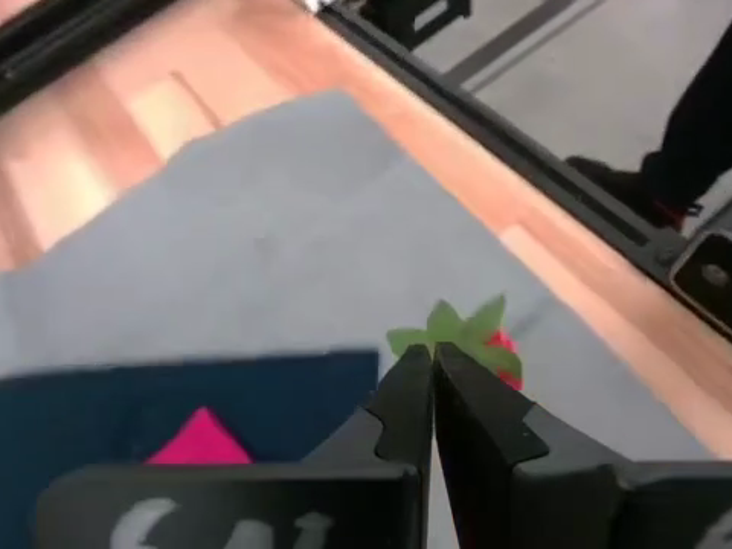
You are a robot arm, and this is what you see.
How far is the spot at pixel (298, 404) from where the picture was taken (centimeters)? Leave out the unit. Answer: 22.8
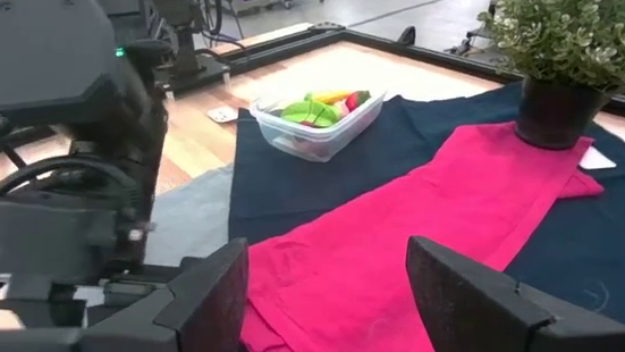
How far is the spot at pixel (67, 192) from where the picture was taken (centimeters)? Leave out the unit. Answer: 17.5
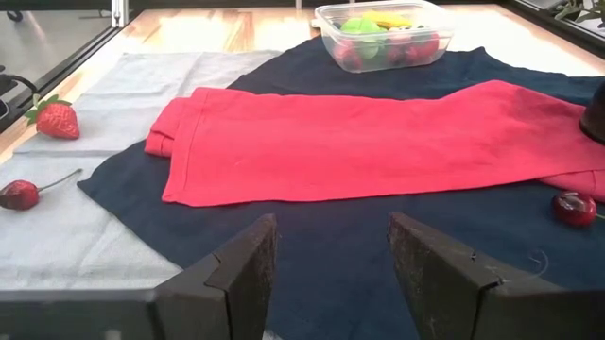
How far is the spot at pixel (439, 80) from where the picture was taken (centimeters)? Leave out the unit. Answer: 36.5
